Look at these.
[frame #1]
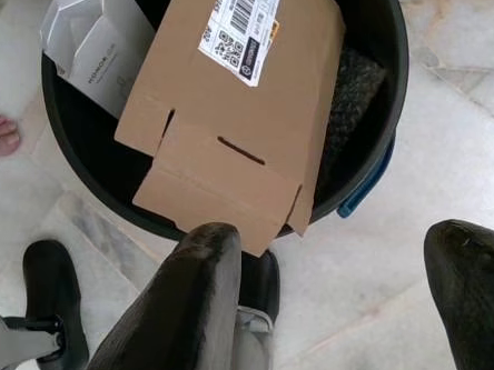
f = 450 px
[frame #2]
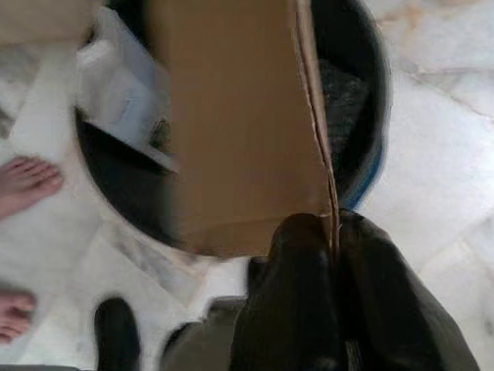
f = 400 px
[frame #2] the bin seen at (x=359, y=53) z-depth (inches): 15.0
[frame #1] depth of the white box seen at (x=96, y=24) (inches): 14.3
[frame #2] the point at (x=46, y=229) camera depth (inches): 27.5
